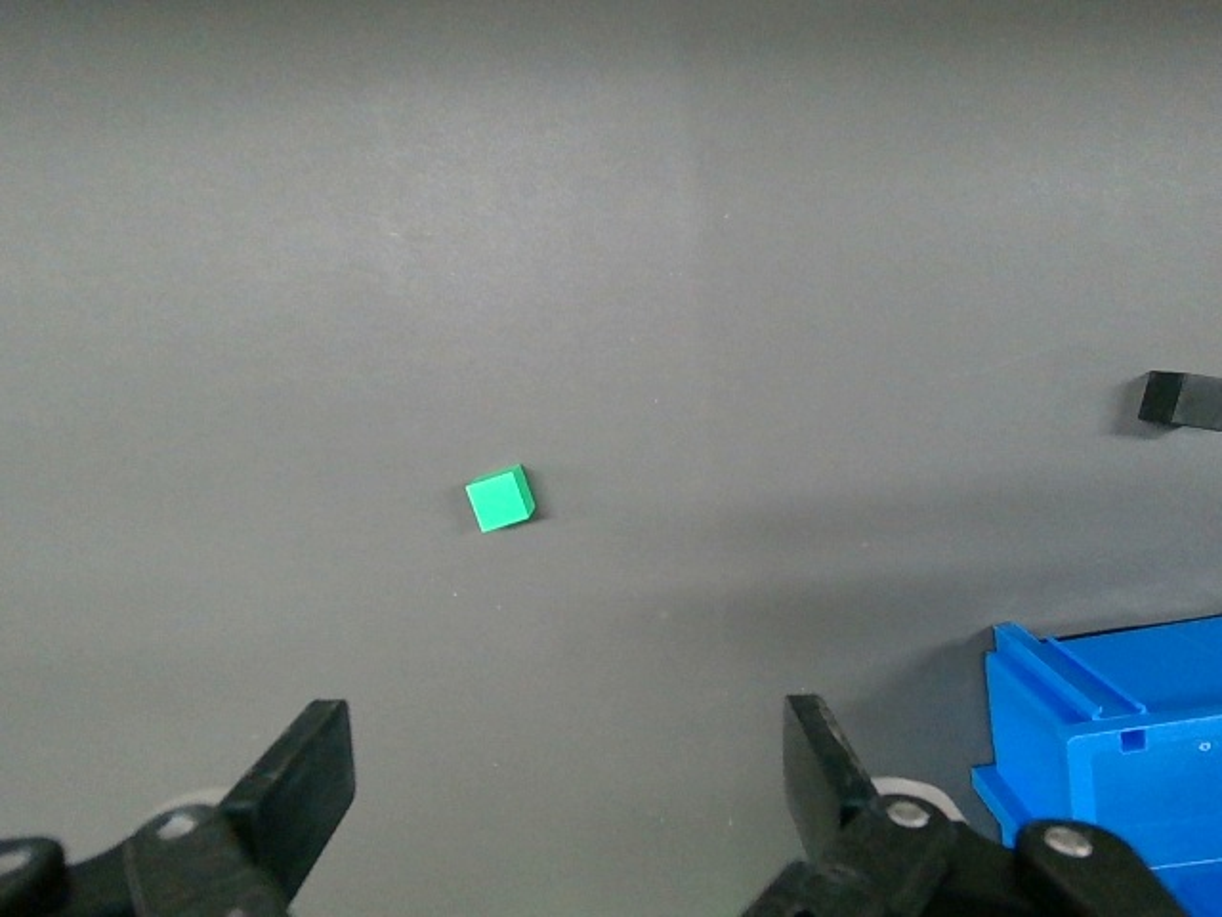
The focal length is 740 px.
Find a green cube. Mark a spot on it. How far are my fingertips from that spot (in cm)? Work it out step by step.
Where the fingertips would meet: at (570, 746), depth ≈ 16.4 cm
Green cube: at (503, 501), depth ≈ 52.0 cm
Forward = object depth − fingertip depth = 52.0 − 16.4 = 35.6 cm
Right of the fingertips ≈ -6.9 cm
Down from the fingertips ≈ -3.8 cm
Straight-line distance = √(forward² + right² + down²) = √(35.6² + (-6.9)² + (-3.8)²) = 36.5 cm
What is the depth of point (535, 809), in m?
0.598
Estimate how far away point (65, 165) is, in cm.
52.1
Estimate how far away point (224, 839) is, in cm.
10.2
